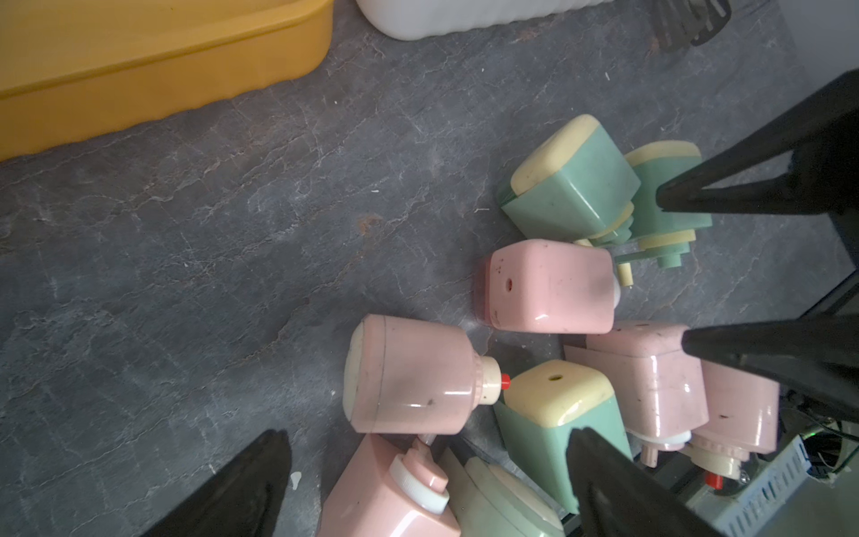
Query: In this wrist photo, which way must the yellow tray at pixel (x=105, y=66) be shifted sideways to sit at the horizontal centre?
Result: right
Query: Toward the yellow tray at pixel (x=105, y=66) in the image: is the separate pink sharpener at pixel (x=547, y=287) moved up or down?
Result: up
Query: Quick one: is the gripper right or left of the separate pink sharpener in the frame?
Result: left
